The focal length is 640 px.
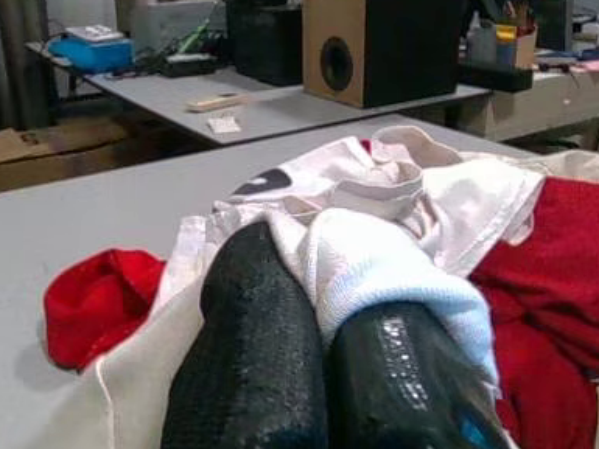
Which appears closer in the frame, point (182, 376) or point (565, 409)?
point (182, 376)

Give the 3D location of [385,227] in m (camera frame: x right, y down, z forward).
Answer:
(0.011, 0.001, 0.087)

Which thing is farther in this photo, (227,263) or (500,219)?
(500,219)

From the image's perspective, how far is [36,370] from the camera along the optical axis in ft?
1.664

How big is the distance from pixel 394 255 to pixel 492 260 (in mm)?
455

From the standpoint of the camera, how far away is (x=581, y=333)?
0.484 meters

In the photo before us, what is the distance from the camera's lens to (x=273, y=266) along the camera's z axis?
0.253 ft

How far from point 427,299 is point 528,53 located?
1.510 meters

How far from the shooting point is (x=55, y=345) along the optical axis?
0.518 meters

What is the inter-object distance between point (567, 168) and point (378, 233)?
2.278 feet

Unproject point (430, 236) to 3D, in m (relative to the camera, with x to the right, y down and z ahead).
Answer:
(0.101, 0.011, 0.505)

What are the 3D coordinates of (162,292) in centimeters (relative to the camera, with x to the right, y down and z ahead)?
(-10.0, 5.1, 45.4)

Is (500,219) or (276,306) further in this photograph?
(500,219)

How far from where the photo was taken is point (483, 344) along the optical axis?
3.13 inches

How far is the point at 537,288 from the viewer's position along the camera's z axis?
48.8 cm

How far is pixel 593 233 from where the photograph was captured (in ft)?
1.761

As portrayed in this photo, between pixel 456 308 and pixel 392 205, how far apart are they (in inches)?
16.81

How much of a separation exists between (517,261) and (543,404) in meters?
0.109

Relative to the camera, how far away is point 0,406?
0.466m

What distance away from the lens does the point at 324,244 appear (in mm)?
79

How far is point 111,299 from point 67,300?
44 millimetres
